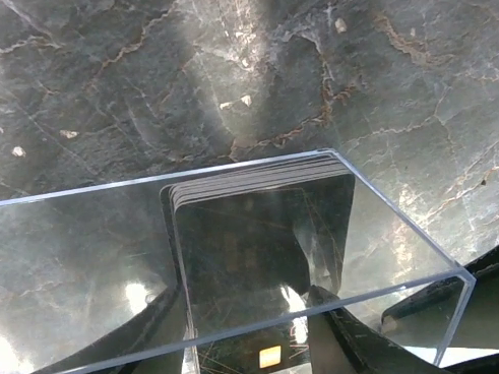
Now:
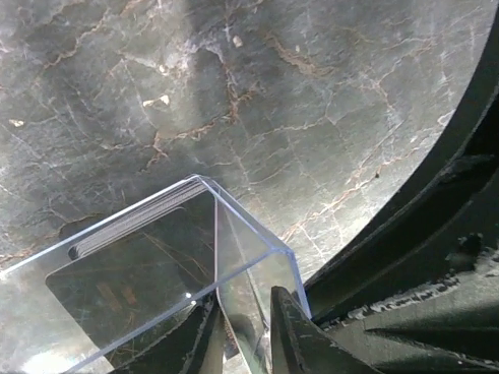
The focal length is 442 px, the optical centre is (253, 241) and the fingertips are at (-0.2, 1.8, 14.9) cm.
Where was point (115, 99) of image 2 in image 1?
[186, 101]
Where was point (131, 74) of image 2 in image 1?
[208, 71]
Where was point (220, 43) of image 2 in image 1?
[318, 28]
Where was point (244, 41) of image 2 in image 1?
[348, 24]
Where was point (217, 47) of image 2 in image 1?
[315, 33]
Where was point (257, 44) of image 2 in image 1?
[364, 28]
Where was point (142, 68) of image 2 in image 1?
[222, 63]
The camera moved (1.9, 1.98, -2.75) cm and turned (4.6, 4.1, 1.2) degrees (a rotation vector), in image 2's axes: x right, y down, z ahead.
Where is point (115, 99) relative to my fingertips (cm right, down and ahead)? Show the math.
In image 1: (186, 101)
Lens distortion: small
Without the rotation = (186, 101) rotated by (-4.6, -4.1, -1.2) degrees = (153, 139)
Parallax in y = 139 - 99 = 40 px
Pixels from centre = 139 - 241 = -102 px
Depth = (focal length * move down - pixels from centre * move ahead) / parallax = (442 * 1.98 - (-102) * (-2.75)) / 40 = (875.16 - 280.5) / 40 = 594.66 / 40 = 14.9 cm
Right of the camera = (x - centre x) * depth / focal length = (115 - 253) * 14.9 / 442 = -4.7 cm
Down from the camera = (y - centre y) * depth / focal length = (99 - 241) * 14.9 / 442 = -4.8 cm
Offset = (right, down, depth) - fingertips = (-4.7, -4.8, 14.9) - (-0.2, 1.8, 14.9) = (-4.5, -6.6, 0.0) cm
If I closed now, would that point be between the fingertips? no
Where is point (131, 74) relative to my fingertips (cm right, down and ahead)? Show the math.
In image 1: (208, 71)
Lens distortion: small
Without the rotation = (208, 71) rotated by (-4.6, -4.1, -1.2) degrees = (174, 110)
Parallax in x = 174 - 131 = 43 px
Pixels from centre = 174 - 253 = -79 px
Depth = (focal length * move right - pixels from centre * move ahead) / parallax = (442 * 1.9 - (-79) * (-2.75)) / 43 = (839.8 - 217.25) / 43 = 622.55 / 43 = 14.5 cm
Right of the camera = (x - centre x) * depth / focal length = (131 - 253) * 14.5 / 442 = -4.0 cm
Down from the camera = (y - centre y) * depth / focal length = (74 - 241) * 14.5 / 442 = -5.5 cm
Offset = (right, down, depth) - fingertips = (-4.0, -5.5, 14.5) - (-0.2, 1.8, 14.9) = (-3.8, -7.3, -0.4) cm
If I closed now, would that point be between the fingertips? no
